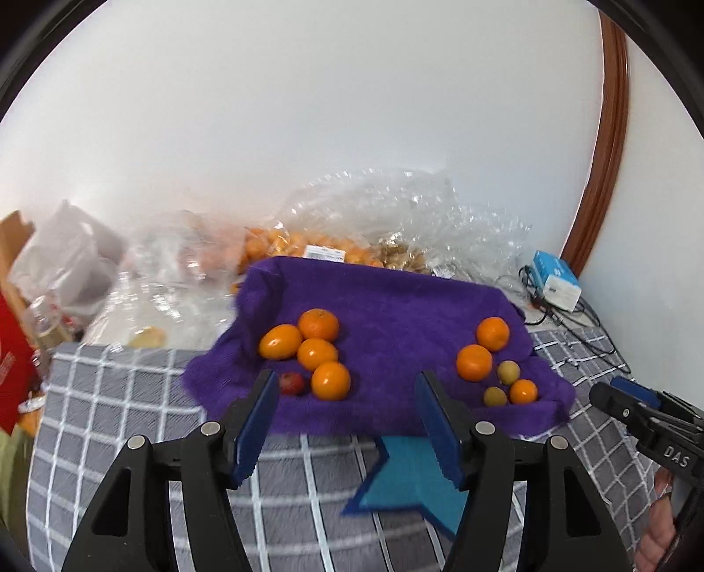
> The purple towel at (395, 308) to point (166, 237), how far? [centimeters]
The distance separating the purple towel at (395, 308) and point (166, 237) is roughly 31.0 cm.
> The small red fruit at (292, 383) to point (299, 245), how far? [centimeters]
The distance separating the small red fruit at (292, 383) and point (299, 245) is roughly 22.1 cm.
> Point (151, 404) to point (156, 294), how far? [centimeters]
The distance separating point (151, 404) and point (156, 294) is roughly 13.2 cm.
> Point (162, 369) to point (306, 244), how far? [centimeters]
The distance separating point (162, 369) and point (306, 244) is roughly 25.3 cm.
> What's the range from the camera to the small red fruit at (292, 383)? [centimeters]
The small red fruit at (292, 383) has a depth from the camera of 21.4 cm.
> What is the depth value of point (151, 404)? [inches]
Measured from the camera, point (151, 404) is 7.3 in away.
